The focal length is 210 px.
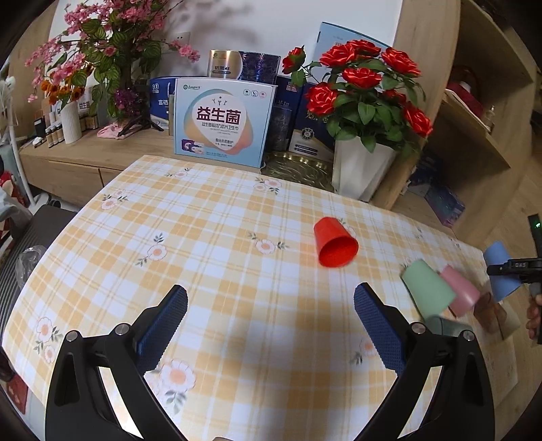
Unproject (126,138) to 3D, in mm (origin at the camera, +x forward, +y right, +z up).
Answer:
(629, -563, 340)

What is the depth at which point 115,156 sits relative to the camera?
53.0cm

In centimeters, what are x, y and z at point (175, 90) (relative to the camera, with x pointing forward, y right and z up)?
(44.0, -25.6, 36.9)

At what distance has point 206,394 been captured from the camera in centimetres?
15.7

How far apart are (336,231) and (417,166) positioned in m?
0.65

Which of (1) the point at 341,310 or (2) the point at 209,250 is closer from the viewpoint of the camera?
(1) the point at 341,310

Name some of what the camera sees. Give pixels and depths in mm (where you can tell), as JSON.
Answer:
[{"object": "light blue box", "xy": [222, 123], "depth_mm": 502}, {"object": "green cup", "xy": [428, 290], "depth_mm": 256}, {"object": "white vase", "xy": [360, 172], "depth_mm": 469}, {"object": "red cup", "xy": [334, 247], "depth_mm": 343}, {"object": "pink cup", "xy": [461, 294]}, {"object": "blue cup", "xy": [504, 288]}]

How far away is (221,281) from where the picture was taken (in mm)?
269

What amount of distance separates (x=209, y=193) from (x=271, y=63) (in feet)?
1.39

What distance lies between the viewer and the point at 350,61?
28.5 centimetres

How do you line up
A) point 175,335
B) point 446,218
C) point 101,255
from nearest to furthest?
1. point 175,335
2. point 101,255
3. point 446,218

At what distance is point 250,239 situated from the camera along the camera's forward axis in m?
0.34

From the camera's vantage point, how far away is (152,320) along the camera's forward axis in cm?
7.2

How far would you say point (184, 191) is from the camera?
39.8 cm

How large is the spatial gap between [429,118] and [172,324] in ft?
1.82

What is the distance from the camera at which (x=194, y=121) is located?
500 millimetres

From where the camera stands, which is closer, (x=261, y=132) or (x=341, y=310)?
(x=341, y=310)

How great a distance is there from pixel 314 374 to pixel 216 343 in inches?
4.68
